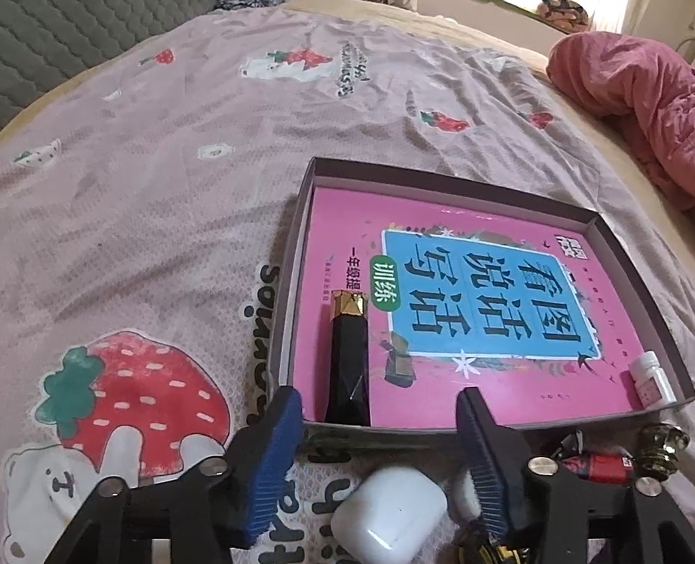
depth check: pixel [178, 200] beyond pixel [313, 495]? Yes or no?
yes
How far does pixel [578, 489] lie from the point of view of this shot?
Estimated at 58 millimeters.
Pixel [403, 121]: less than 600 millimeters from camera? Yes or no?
yes
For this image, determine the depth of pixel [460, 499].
About 166 millimeters.
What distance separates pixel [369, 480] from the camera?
Looks like 163 millimeters.
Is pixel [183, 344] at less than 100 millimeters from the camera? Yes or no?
no
